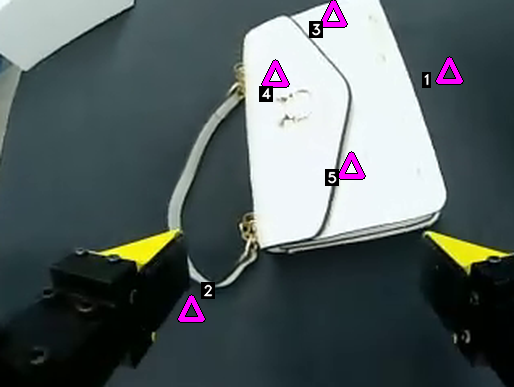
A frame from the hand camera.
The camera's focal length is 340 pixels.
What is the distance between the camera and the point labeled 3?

About 266 millimeters.

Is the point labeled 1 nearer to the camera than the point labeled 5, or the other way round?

The point labeled 5.

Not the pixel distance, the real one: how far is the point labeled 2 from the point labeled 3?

About 298 millimeters.

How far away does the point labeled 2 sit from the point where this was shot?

About 305 millimeters.

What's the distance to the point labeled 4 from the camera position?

About 269 millimeters.

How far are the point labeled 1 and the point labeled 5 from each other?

About 158 millimeters.

